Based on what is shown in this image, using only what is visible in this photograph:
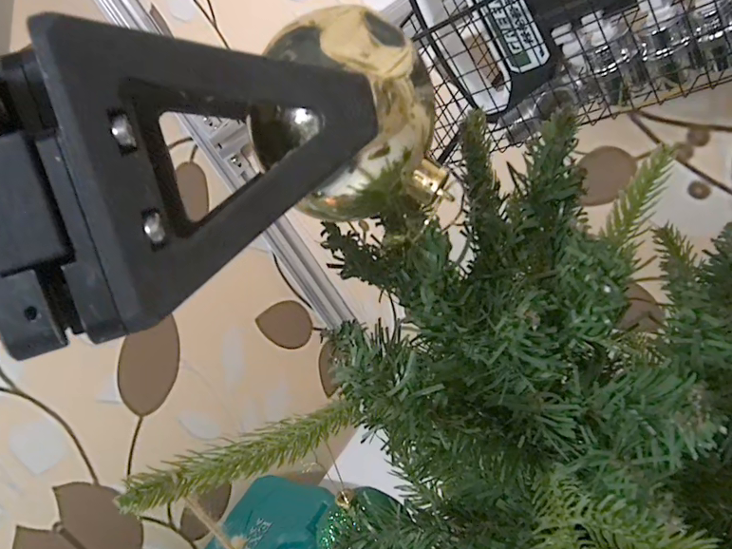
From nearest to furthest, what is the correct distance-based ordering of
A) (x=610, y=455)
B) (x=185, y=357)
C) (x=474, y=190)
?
(x=610, y=455), (x=474, y=190), (x=185, y=357)

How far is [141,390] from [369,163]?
69.2 centimetres

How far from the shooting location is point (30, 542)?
0.700 metres

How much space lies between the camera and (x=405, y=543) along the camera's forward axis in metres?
0.291

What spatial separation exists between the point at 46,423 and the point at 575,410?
2.232 feet

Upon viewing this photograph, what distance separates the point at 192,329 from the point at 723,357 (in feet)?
2.407

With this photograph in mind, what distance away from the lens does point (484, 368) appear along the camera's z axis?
10.02 inches

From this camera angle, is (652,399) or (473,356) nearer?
(652,399)

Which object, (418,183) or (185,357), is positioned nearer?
(418,183)

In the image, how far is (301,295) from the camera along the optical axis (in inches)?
38.57

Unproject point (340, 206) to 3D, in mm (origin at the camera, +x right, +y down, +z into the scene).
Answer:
(-9, -19, 217)

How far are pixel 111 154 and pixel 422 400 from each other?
0.142 m

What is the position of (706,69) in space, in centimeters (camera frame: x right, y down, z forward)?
(17.0, -9.2, 35.0)

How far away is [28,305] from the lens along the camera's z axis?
15.4cm

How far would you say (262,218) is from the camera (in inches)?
7.05

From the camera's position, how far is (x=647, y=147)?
22.01 inches

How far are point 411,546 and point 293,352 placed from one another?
26.99 inches

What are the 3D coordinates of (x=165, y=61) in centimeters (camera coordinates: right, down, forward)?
(-4.9, -4.7, 16.3)

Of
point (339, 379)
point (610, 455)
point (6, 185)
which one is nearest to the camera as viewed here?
point (6, 185)

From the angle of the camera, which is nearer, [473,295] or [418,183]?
[418,183]

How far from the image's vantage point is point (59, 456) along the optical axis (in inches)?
28.88

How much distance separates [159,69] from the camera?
161 millimetres

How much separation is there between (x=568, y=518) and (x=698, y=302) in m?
0.084
